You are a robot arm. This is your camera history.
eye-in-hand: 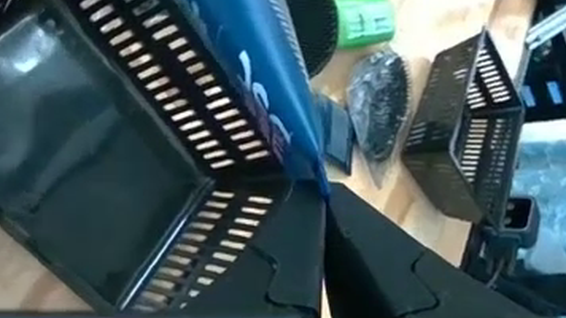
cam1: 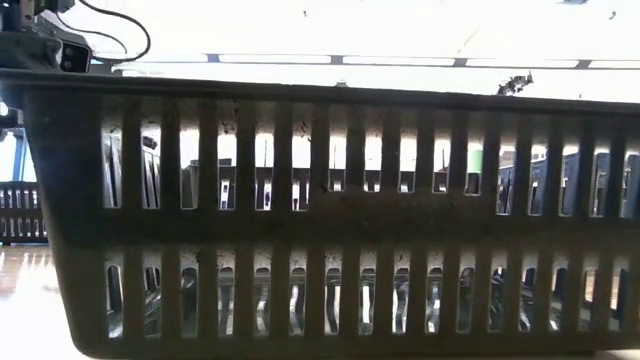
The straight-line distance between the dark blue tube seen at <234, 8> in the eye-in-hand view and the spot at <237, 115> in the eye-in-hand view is 130 millimeters.
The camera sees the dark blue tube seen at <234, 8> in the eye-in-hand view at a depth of 110 millimeters.
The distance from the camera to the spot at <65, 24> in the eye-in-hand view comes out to 228 millimeters.
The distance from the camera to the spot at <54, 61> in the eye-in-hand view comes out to 223 millimeters.
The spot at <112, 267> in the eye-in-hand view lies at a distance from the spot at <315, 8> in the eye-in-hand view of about 197 millimeters.
